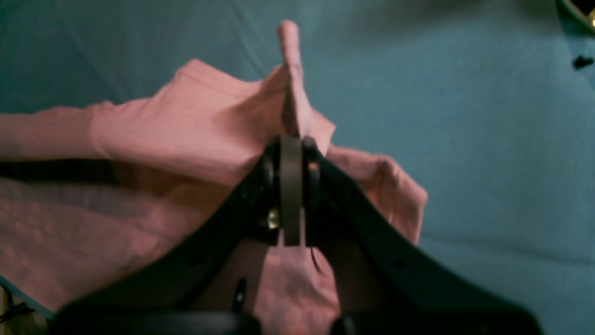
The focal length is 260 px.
### How far into the scene is the point at column 472, row 254, counting from the camera? Report lengths in metres. No need to be exact.
0.18 meters

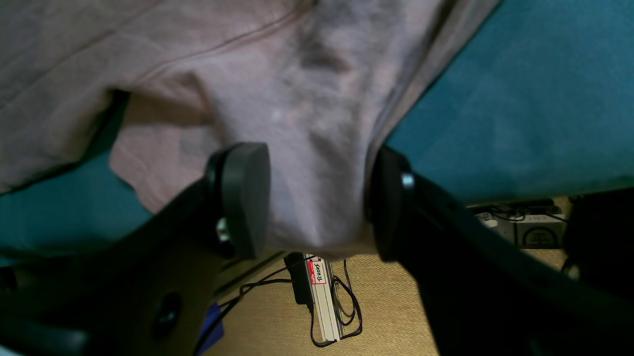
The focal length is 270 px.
### How far into the scene is the point at column 141, row 245, counting from the camera? Report lengths in metres. No need to be exact.
0.06 meters

